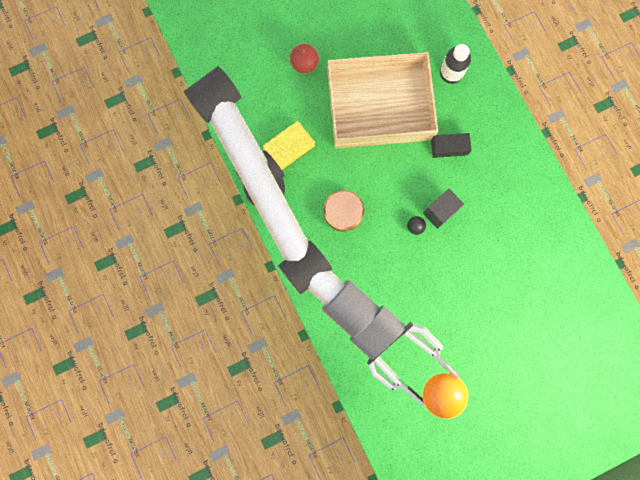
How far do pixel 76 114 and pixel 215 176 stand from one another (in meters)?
0.492

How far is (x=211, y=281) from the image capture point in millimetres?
2072

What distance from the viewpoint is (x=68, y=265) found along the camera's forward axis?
2.076m

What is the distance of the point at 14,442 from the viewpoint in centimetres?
198.9

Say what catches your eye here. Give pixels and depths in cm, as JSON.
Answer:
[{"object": "block", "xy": [443, 208], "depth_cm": 137.7}, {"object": "ball", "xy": [416, 225], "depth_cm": 139.9}]

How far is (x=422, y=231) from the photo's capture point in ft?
4.620

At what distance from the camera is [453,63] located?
1.412 m

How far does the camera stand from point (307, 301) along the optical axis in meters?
1.411

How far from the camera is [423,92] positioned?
1.486 metres

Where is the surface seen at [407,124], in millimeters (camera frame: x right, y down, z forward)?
(191, -252, 1473)

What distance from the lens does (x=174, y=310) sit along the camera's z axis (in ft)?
6.746

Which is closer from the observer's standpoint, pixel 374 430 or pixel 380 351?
pixel 380 351

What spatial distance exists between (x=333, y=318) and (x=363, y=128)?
491 mm

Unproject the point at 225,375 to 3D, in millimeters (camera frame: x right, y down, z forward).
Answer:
(-283, 406, 2025)

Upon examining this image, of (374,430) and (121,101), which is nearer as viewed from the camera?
(374,430)

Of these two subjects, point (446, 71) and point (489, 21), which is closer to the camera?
point (446, 71)

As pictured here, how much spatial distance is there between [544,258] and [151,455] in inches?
49.85

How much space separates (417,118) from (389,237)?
0.271 meters
